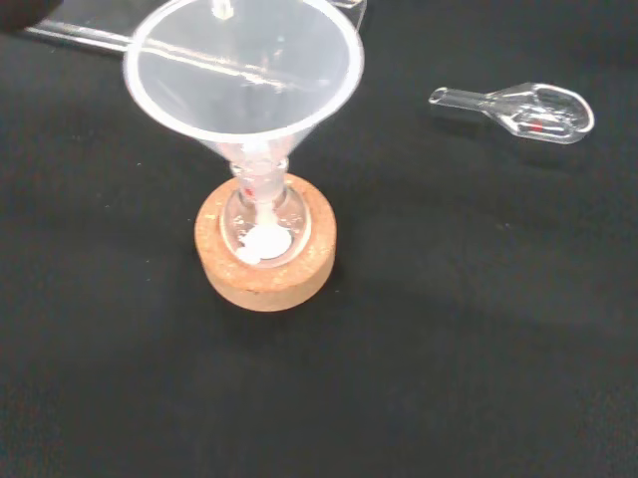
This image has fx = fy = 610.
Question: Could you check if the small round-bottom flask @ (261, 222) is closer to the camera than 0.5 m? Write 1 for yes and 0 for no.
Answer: 1

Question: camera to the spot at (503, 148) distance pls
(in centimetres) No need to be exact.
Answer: approx. 41 cm

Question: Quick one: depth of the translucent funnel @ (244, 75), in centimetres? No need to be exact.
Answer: approx. 27 cm

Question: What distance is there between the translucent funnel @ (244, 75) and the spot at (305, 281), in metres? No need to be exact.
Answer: approx. 0.12 m

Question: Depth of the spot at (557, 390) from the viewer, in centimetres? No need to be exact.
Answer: approx. 34 cm

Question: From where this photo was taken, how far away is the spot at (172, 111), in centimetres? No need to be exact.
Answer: approx. 24 cm

